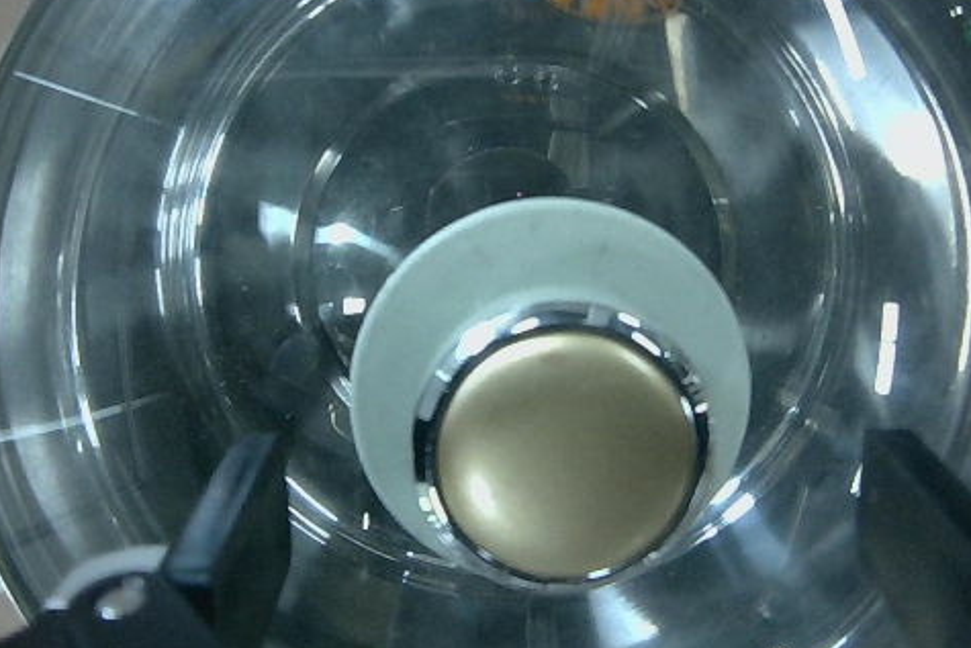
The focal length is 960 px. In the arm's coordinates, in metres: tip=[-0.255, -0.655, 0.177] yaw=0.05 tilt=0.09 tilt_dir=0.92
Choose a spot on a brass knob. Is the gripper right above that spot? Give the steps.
Brass knob: at (563, 456)
Spot straight below the gripper: (570, 459)
Error right in the image ≈ -0.004 m
Error up in the image ≈ 0.008 m
Image right, in the arm's axes = (cos(yaw), sin(yaw)) = (cos(0.05), sin(0.05)) = (0.999, 0.050)
Image up, in the arm's axes = (-sin(yaw), cos(yaw)) = (-0.050, 0.999)
Move = error right × image right + error up × image up = -0.004 × (0.999, 0.050) + 0.008 × (-0.050, 0.999) = (-0.004, 0.008) m
New position = tip + move = (-0.255, -0.655) + (-0.004, 0.008) = (-0.259, -0.647) m
Distance to move = √((-0.004)² + 0.008²) = 0.009 m
Lined up (within 0.02 m)? 0.009 < 0.02, so yes
